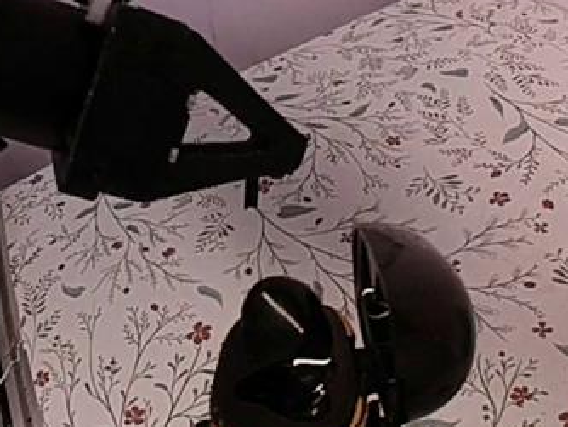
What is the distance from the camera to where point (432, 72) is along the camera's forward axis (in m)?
0.603

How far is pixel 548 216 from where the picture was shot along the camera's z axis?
1.334 feet

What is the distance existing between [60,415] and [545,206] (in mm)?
388

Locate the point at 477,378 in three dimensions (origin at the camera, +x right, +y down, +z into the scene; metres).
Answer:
(0.114, 0.101, 0.327)

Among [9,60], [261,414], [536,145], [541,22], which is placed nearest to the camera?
[261,414]

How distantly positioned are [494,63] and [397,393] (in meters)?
0.581

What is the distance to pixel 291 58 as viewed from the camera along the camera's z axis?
70.9cm

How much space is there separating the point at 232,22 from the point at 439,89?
0.320m

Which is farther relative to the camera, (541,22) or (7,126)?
(541,22)

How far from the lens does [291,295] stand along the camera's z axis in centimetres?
10.3

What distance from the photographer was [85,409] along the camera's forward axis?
375 millimetres

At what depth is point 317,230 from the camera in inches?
18.15

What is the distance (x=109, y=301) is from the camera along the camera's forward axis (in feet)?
1.490

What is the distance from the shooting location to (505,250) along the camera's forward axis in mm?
395

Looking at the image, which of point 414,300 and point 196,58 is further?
point 196,58

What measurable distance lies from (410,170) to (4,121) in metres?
0.365

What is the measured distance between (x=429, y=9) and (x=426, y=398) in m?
0.738

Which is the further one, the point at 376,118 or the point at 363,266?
the point at 376,118

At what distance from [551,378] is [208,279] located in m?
0.260

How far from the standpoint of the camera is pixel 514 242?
15.67 inches

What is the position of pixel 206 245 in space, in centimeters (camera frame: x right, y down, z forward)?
(-6.4, 2.7, 48.0)

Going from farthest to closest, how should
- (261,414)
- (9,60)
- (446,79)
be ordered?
1. (446,79)
2. (9,60)
3. (261,414)

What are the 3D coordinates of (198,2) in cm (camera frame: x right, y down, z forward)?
(-11.3, -27.3, 71.6)
